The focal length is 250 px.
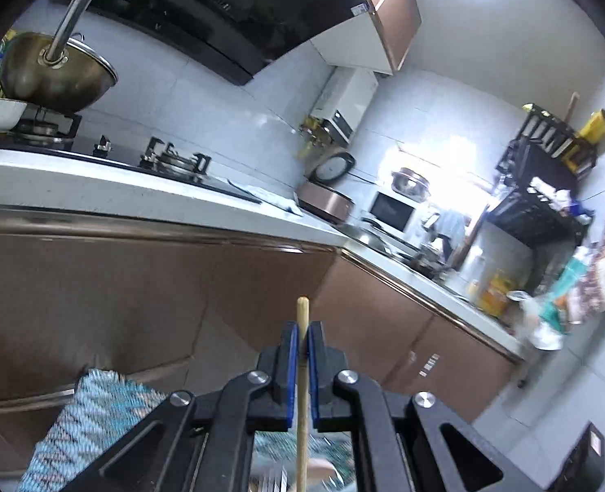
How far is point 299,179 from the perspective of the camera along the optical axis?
5.010ft

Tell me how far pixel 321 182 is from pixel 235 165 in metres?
0.603

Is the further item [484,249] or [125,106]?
[484,249]

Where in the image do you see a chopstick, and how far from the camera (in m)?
(303,416), 0.110 m

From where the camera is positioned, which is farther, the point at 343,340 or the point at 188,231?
the point at 343,340

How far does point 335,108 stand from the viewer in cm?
121.6

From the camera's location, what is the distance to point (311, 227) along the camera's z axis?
0.709 metres

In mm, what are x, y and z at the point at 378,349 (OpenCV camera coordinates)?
(303, 410, 906)

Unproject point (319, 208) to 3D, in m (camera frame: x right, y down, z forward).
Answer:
(0.092, -0.205, 1.366)

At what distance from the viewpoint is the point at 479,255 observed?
119.2 centimetres

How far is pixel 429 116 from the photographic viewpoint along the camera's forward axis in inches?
53.77

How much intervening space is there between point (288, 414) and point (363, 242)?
3.162 feet

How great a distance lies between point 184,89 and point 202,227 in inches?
26.38

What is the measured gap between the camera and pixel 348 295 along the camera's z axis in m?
0.980

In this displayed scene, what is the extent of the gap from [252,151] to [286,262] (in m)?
0.688

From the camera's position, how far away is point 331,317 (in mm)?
1011

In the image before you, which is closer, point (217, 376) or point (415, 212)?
point (217, 376)

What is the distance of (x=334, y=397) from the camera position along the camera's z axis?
0.234 ft
